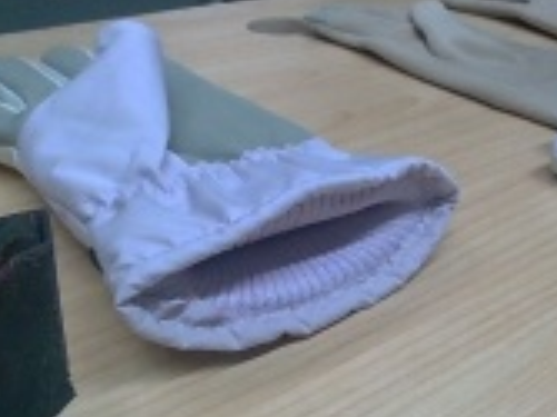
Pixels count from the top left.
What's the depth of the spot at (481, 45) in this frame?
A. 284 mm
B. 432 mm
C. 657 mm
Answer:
B
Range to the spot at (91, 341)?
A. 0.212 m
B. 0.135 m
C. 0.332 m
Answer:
A
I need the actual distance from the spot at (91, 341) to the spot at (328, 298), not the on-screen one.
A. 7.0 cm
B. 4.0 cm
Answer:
A
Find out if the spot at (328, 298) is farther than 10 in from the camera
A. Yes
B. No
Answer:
B
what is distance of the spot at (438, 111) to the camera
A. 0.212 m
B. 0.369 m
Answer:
B
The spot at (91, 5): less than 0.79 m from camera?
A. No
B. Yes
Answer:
A
